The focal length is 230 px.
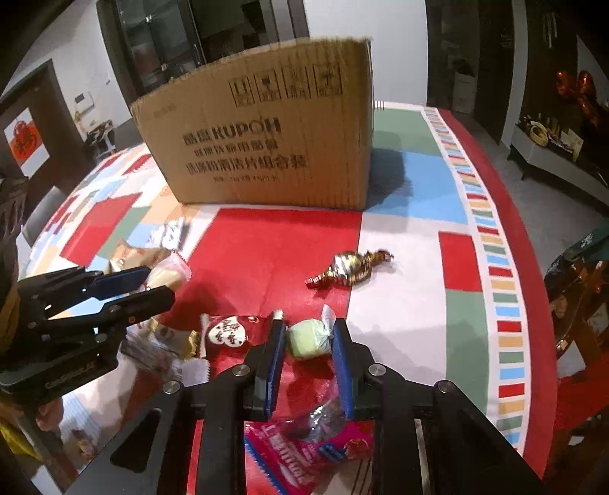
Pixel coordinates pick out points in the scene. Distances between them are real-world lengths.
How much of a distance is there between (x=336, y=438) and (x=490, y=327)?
13.2cm

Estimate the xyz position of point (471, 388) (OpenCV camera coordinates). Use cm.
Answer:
(10.6, 8.2, 10.9)

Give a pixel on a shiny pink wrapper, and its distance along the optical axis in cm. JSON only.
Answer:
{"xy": [301, 453], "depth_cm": 9.1}

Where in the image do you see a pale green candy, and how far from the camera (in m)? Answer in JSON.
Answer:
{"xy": [307, 338], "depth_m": 0.120}

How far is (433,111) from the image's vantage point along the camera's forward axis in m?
0.380

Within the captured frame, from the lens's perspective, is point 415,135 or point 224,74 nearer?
point 224,74

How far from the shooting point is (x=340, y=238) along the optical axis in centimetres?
19.9

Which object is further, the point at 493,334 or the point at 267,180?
the point at 267,180

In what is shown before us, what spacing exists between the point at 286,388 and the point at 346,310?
0.067 meters

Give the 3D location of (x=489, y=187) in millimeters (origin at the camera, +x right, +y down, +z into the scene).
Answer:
(219, -91, 211)

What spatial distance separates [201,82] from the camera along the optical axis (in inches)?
5.07

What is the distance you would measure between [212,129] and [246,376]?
0.191m

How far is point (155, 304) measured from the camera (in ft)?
0.424

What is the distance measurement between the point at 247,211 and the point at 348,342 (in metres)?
0.187

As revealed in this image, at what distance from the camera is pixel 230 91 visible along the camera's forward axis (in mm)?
134

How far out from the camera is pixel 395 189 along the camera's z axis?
22.8 cm

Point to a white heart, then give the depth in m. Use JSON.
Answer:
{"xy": [228, 335], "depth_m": 0.140}

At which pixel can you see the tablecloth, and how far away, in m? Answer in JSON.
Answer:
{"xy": [463, 335], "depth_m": 0.132}

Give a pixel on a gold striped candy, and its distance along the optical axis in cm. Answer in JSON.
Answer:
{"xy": [348, 269], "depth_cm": 16.1}

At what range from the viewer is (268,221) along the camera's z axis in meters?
0.225

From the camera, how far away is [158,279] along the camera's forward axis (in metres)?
0.153

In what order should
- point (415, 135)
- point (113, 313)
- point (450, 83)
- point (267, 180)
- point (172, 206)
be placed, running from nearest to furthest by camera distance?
1. point (113, 313)
2. point (267, 180)
3. point (172, 206)
4. point (415, 135)
5. point (450, 83)
